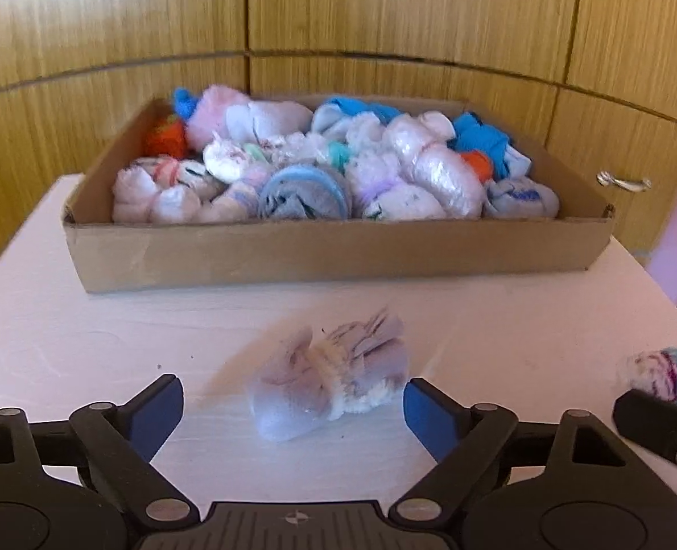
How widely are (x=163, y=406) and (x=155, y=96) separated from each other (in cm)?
33.9

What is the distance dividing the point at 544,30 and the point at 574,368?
356mm

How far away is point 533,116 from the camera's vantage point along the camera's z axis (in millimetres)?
422

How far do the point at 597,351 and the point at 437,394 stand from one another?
0.478ft

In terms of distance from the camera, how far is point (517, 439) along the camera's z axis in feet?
0.29

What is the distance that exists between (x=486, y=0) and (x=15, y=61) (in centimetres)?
46.4

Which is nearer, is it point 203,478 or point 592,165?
point 203,478

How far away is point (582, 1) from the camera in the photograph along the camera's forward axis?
0.33m

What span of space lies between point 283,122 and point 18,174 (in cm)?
31.4

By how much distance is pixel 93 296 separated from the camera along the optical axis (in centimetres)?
20.8

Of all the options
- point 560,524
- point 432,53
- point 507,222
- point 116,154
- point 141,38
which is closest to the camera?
point 560,524

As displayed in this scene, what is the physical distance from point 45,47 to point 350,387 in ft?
1.34

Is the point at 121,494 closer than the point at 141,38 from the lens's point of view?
Yes

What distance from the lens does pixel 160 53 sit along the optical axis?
327mm

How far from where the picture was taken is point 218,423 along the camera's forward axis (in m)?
0.16

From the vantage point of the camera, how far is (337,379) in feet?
0.46

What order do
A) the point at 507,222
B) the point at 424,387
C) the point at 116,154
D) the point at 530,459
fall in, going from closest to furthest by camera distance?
the point at 530,459 < the point at 424,387 < the point at 507,222 < the point at 116,154

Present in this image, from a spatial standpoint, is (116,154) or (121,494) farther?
(116,154)

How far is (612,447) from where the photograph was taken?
0.241ft

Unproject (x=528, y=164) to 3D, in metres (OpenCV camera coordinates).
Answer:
(0.151, -0.088, 0.305)

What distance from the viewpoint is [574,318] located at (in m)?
0.23

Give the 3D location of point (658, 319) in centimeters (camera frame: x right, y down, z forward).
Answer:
(22.3, 2.7, 23.2)

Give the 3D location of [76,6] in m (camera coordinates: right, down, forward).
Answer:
(-0.230, -0.252, 0.277)
